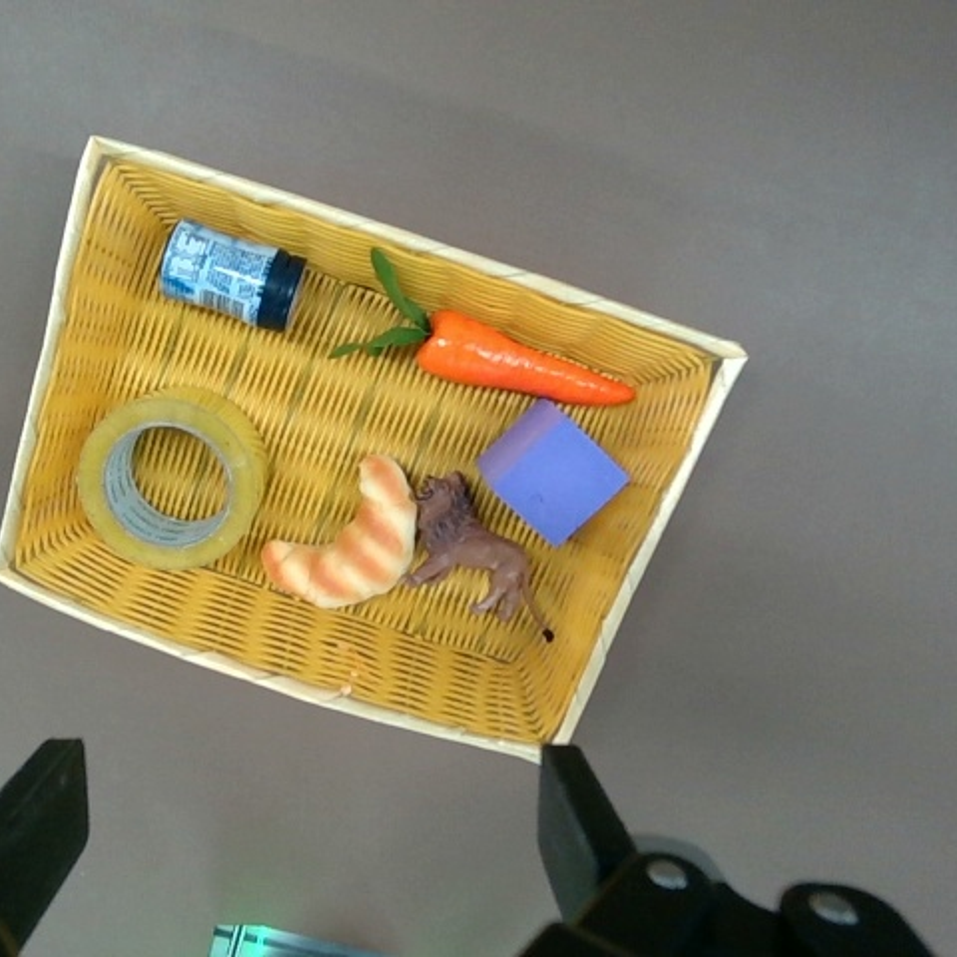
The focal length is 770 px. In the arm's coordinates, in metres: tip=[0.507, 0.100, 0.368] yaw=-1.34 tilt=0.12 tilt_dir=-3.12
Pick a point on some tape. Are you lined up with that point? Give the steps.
Tape: at (156, 539)
Where the gripper would land: (363, 446)
Error right in the picture ≈ -0.133 m
Error up in the picture ≈ -0.053 m
Picture right, in the arm's axes = (cos(yaw), sin(yaw)) = (cos(-1.34), sin(-1.34)) = (0.229, -0.973)
Picture up, in the arm's axes = (-sin(yaw), cos(yaw)) = (0.973, 0.229)
Move = error right × picture right + error up × picture up = -0.133 × (0.229, -0.973) + (-0.053) × (0.973, 0.229) = (-0.082, 0.117) m
Target = tip + move = (0.507, 0.100) + (-0.082, 0.117) = (0.425, 0.217) m
Distance to move = √((-0.082)² + 0.117²) = 0.143 m
Lined up (within 0.02 m)? 0.143 ≥ 0.02, so no
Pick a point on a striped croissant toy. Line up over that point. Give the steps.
Striped croissant toy: at (341, 573)
Where the gripper would land: (363, 446)
Error right in the picture ≈ -0.014 m
Error up in the picture ≈ -0.078 m
Picture right, in the arm's axes = (cos(yaw), sin(yaw)) = (cos(-1.34), sin(-1.34)) = (0.229, -0.973)
Picture up, in the arm's axes = (-sin(yaw), cos(yaw)) = (0.973, 0.229)
Move = error right × picture right + error up × picture up = -0.014 × (0.229, -0.973) + (-0.078) × (0.973, 0.229) = (-0.079, -0.004) m
Target = tip + move = (0.507, 0.100) + (-0.079, -0.004) = (0.428, 0.096) m
Distance to move = √((-0.079)² + (-0.004)²) = 0.079 m
Lined up already (within 0.02 m)? 0.079 ≥ 0.02, so no
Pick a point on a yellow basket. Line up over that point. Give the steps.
Yellow basket: at (409, 658)
Where the gripper would land: (363, 446)
Error right in the picture ≈ 0.030 m
Error up in the picture ≈ -0.147 m
Picture right, in the arm's axes = (cos(yaw), sin(yaw)) = (cos(-1.34), sin(-1.34)) = (0.229, -0.973)
Picture up, in the arm's axes = (-sin(yaw), cos(yaw)) = (0.973, 0.229)
Move = error right × picture right + error up × picture up = 0.030 × (0.229, -0.973) + (-0.147) × (0.973, 0.229) = (-0.136, -0.063) m
Target = tip + move = (0.507, 0.100) + (-0.136, -0.063) = (0.371, 0.037) m
Distance to move = √((-0.136)² + (-0.063)²) = 0.150 m
Lined up already (within 0.02 m)? 0.150 ≥ 0.02, so no
